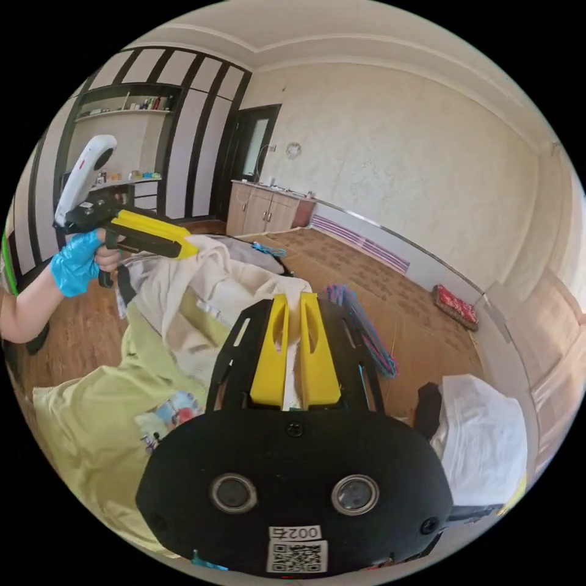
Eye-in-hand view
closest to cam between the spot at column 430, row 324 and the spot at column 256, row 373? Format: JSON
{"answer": "spot at column 256, row 373"}
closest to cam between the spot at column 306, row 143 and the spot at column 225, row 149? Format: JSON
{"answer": "spot at column 306, row 143"}
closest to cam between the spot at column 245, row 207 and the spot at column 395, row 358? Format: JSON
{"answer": "spot at column 395, row 358"}
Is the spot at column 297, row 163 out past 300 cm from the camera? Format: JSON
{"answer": false}
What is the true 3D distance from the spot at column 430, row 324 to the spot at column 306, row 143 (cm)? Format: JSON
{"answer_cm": 283}
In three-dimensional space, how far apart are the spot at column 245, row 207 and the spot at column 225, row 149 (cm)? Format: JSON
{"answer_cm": 173}
